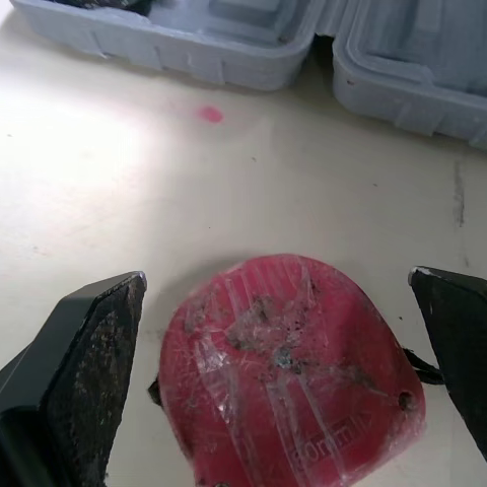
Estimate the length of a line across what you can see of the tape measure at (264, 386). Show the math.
True size ≈ 5.3 cm
Opposite edges: (172, 426), (391, 333)
Apparent size = √((391 - 172)² + (426 - 333)²) = 238 px
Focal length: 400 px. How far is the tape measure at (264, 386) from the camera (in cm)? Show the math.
Distance = focal length · true size / apparent size = 400 · 5.3 / 238 = 8.9 cm
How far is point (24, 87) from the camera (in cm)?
14.0
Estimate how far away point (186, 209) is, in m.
0.12
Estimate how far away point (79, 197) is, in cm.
12.3
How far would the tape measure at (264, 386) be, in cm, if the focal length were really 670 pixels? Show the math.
Distance = focal length · true size / apparent size = 670 · 5.3 / 238 = 14.9 cm
